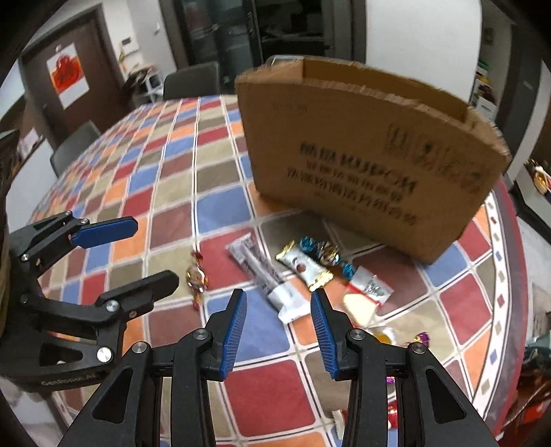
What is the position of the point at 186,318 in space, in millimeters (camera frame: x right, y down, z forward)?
(-93, 82, 191)

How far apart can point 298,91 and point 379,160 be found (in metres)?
0.08

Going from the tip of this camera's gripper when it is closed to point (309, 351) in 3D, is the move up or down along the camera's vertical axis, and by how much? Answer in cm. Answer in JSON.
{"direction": "down", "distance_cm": 6.3}

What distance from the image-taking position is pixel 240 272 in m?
0.21

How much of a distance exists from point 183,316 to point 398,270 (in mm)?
227

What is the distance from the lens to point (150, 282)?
0.10 metres

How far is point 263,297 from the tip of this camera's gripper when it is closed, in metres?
0.07

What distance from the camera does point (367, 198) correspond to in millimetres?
176

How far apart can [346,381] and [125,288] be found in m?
0.18

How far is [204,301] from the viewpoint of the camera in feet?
0.66

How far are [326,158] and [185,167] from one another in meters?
0.27

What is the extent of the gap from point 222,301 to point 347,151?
0.18 m

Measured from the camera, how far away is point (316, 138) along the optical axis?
15.7cm

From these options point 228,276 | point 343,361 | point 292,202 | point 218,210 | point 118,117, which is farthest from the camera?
point 118,117

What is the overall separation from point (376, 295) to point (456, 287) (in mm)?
109

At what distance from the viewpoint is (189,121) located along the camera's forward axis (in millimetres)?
467

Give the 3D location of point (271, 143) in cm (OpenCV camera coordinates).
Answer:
(-0.7, -8.9, 18.7)

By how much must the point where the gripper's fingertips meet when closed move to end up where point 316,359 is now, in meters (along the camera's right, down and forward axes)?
(0.031, 0.069, 0.031)

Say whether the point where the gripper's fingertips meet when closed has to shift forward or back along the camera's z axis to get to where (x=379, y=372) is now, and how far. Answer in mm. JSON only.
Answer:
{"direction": "back", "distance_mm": 75}

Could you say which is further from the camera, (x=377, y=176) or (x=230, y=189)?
(x=230, y=189)

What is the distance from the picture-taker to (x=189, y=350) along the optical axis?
66mm

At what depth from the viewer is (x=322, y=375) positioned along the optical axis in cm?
15.1

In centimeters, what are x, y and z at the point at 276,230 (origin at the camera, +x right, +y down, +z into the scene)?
(-0.2, -0.7, 23.9)

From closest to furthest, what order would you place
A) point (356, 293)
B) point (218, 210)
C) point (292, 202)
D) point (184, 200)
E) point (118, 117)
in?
1. point (356, 293)
2. point (292, 202)
3. point (218, 210)
4. point (184, 200)
5. point (118, 117)

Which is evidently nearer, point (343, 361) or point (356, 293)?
point (343, 361)

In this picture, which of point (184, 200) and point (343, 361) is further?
point (184, 200)

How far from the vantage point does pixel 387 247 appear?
211 mm
